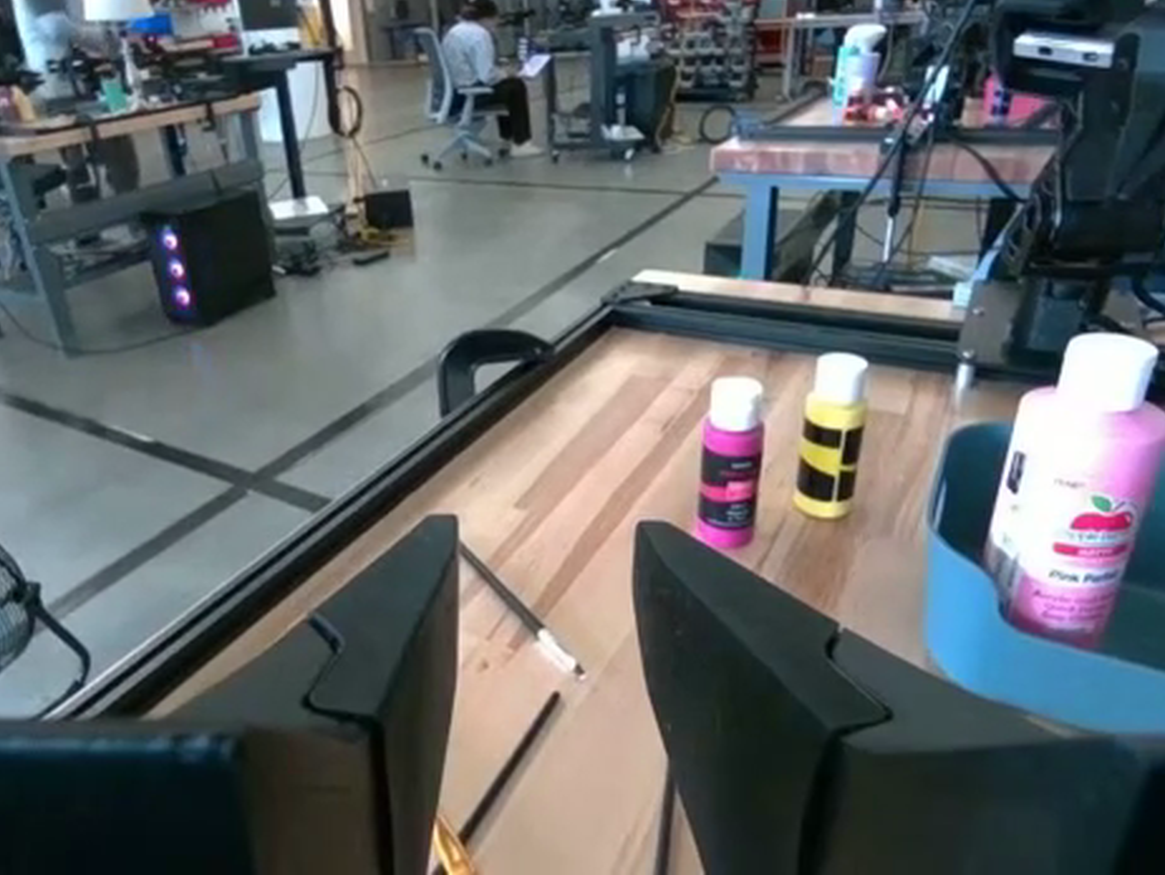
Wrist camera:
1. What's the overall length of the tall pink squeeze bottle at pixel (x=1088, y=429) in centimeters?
12.7 cm
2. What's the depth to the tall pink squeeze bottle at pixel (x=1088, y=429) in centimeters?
30.6 cm
